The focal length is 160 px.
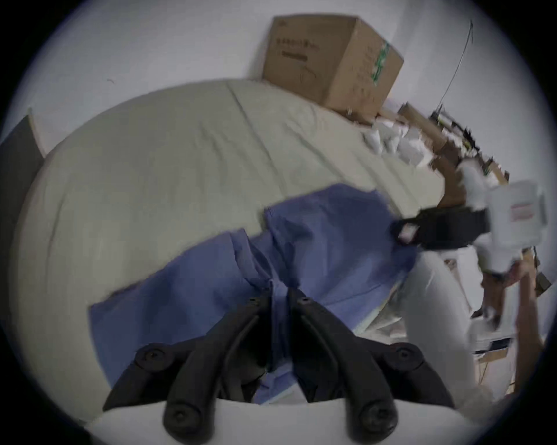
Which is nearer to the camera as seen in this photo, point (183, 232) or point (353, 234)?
point (183, 232)

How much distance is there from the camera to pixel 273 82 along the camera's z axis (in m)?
0.746

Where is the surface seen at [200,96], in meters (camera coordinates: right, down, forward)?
(-0.285, -0.458, 0.437)

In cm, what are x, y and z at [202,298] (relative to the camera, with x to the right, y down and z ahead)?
(-7.1, 7.0, 13.3)

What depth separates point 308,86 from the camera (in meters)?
0.591

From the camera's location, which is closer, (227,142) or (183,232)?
(183,232)

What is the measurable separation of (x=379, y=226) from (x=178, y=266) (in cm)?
25.1

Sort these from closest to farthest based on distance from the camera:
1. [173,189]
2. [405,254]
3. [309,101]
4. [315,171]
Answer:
[405,254], [173,189], [315,171], [309,101]

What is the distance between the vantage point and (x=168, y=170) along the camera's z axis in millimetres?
218

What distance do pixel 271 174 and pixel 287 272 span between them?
159mm

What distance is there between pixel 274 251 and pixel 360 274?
97 mm

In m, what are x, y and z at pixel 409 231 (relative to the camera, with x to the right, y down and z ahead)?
(0.160, 0.010, 0.161)

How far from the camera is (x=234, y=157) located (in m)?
0.260

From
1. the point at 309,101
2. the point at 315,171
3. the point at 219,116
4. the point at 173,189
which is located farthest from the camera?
the point at 309,101

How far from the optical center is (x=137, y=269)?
13.4 centimetres

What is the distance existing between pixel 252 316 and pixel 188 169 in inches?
9.43

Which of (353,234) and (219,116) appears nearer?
(353,234)

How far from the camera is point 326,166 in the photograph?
29.9 cm

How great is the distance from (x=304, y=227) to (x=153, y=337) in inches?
7.76

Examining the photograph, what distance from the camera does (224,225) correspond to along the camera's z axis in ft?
0.613

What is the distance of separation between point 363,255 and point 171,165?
1.014ft

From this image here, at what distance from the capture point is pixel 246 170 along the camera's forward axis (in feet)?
0.807

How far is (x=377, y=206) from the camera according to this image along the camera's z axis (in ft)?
0.741
